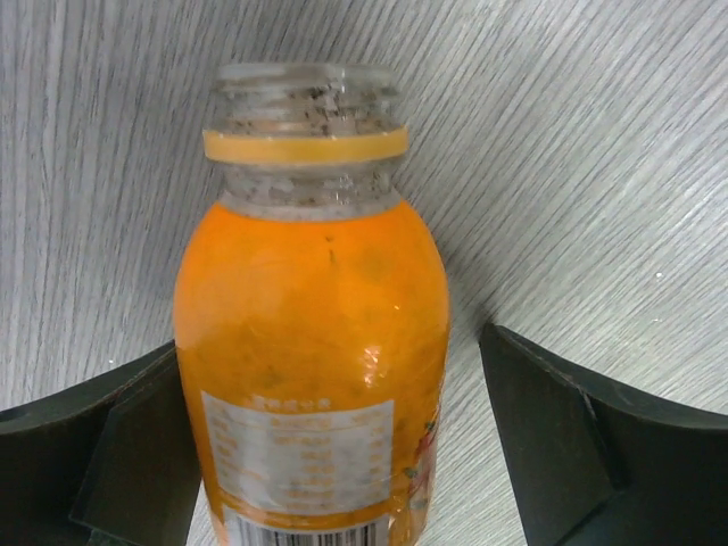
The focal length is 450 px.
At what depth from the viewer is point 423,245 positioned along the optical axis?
0.297 ft

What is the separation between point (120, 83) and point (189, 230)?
0.138 ft

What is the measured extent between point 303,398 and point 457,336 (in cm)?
8.3

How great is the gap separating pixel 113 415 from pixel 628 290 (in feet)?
0.471

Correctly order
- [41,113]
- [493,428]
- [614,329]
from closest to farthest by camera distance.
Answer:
1. [41,113]
2. [614,329]
3. [493,428]

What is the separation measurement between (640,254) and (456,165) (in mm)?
64

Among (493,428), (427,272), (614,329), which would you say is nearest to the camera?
(427,272)

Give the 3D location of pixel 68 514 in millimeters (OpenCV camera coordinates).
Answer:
(-48, 39, 72)

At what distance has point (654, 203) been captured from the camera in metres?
0.122

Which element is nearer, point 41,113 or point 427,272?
point 427,272

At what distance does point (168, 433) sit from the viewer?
10.7 cm

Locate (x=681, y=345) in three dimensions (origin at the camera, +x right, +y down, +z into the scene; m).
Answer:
(0.109, 0.024, 0.152)

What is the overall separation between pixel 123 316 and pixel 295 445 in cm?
9.9

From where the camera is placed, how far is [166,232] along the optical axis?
133 mm

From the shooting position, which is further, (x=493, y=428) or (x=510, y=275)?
(x=493, y=428)

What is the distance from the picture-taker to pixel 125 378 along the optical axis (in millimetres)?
97

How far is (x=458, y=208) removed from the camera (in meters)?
0.125

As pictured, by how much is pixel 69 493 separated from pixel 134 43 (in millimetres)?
95

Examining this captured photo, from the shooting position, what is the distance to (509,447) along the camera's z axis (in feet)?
0.411

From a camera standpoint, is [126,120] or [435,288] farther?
[126,120]

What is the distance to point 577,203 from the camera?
0.404 feet

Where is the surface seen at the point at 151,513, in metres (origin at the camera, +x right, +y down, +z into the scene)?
(-0.048, 0.053, 0.099)

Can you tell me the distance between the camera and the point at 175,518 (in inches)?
4.45
